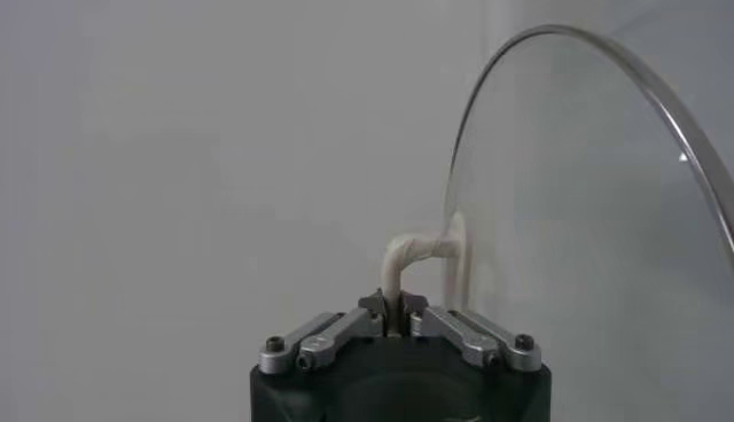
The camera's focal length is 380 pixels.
Depth of the point at <195, 162> from the viewer? I need it in cm. Digits only.
Answer:
54.5
How much is the distance from the point at <211, 172> to the point at <195, 162>? I need it in cm. Digits only.
Answer:
2.7
Can you tell how far the point at <36, 163> is from the camera? I need it in cm. Digits only.
Answer:
54.4
If I'm looking through this camera, how far away is the point at <64, 312>? I need it in cm. Digits only.
Answer:
57.5
Need depth of the point at <116, 307> from the camera. I need it in cm. Digits only.
Answer:
57.5
What's the camera's distance to the point at <139, 373>? I need it in cm. Digits only.
Answer:
58.8
How far are the point at <65, 220> and the point at <139, 373> from each other? I need it in cm. Digits only.
Answer:
25.9
